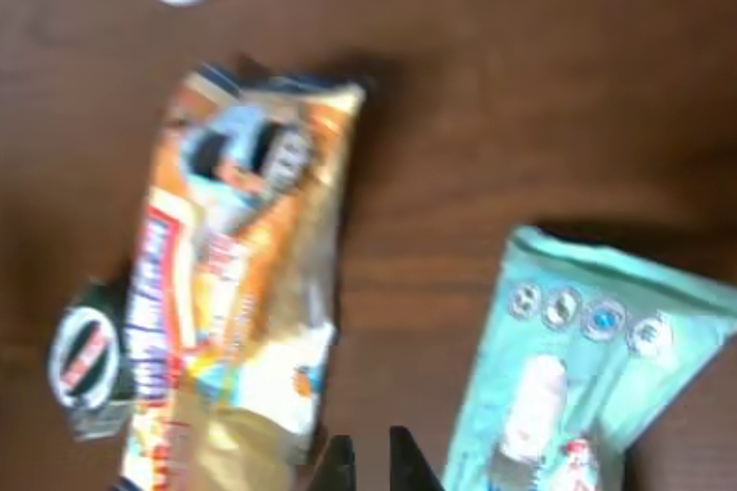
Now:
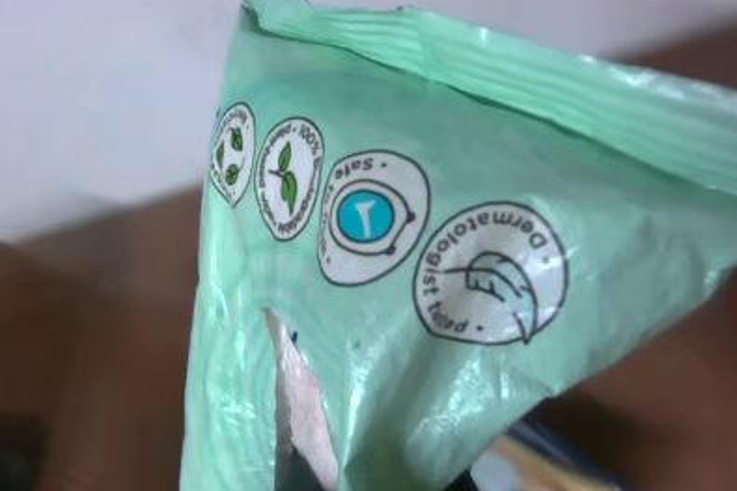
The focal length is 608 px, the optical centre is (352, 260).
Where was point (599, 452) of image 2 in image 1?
[374, 98]
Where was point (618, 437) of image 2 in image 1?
[389, 77]
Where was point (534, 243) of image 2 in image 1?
moved
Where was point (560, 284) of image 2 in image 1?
moved
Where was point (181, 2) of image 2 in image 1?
out of view
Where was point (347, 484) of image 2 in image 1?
moved
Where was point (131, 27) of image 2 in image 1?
out of view
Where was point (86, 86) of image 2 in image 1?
out of view
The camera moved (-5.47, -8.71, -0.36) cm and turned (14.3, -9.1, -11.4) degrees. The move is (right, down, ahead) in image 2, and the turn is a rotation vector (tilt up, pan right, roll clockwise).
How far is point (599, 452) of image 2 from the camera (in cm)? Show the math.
Same point in image 1: (374, 98)
Lens distortion: small
Corrected for the turn = (374, 98) rotated by (-14.3, 9.1, 11.4) degrees = (486, 268)
Disparity in y = 268 - 452 = -184 px
Pixels from centre = 268 - 260 = 8 px
Depth = (focal length * move down - pixels from centre * move ahead) / disparity = (608 * (-8.71) - 8 * (-0.36)) / (-184) = (-5295.68 - (-2.88)) / (-184) = -5292.8 / (-184) = 28.8 cm
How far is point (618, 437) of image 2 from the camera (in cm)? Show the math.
Same point in image 1: (389, 77)
Lens distortion: small
Corrected for the turn = (389, 77) rotated by (-14.3, 9.1, 11.4) degrees = (504, 251)
Disparity in y = 251 - 437 = -186 px
Pixels from centre = 251 - 260 = -9 px
Depth = (focal length * move down - pixels from centre * move ahead) / disparity = (608 * (-8.71) - (-9) * (-0.36)) / (-186) = (-5295.68 - 3.24) / (-186) = -5298.92 / (-186) = 28.5 cm
